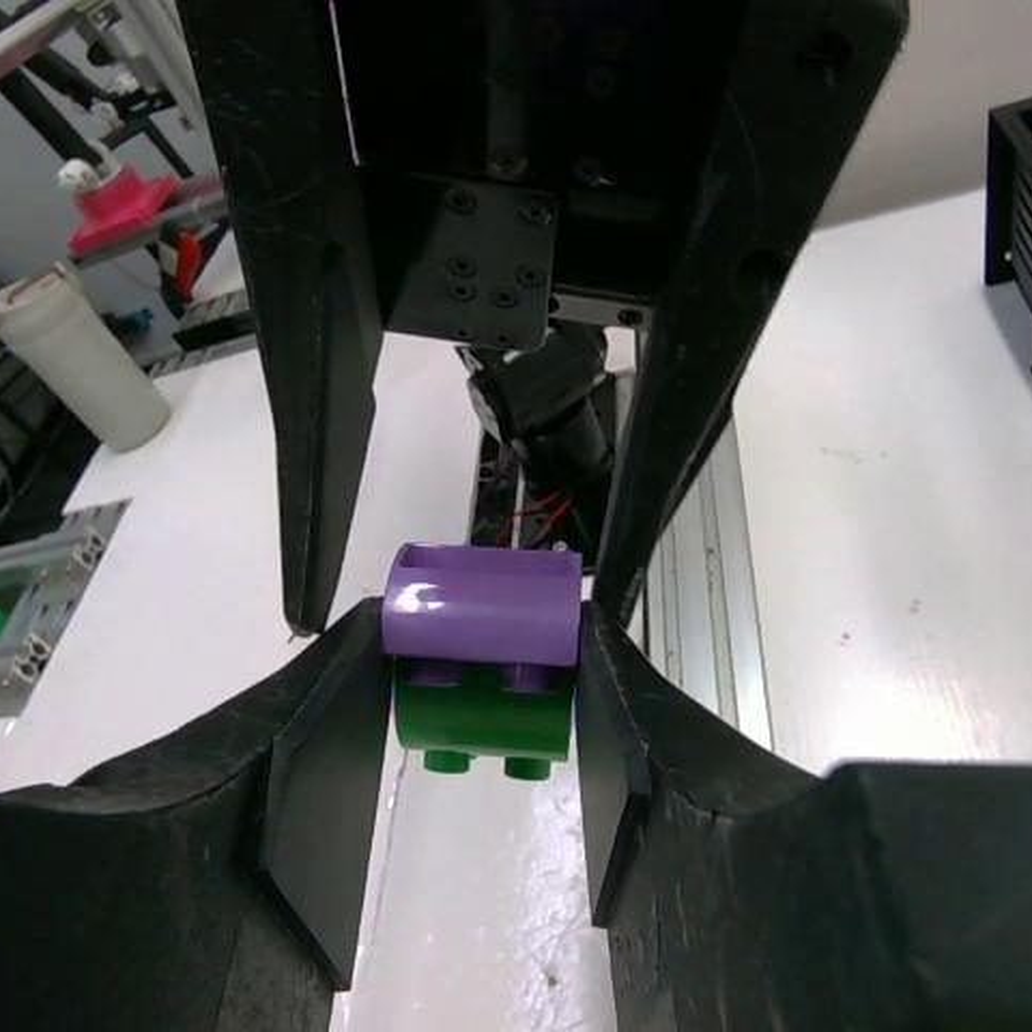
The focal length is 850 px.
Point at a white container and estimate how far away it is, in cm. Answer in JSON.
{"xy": [54, 332], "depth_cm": 78.9}
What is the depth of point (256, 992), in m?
0.076
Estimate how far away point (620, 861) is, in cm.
7.9
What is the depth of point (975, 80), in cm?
66.3
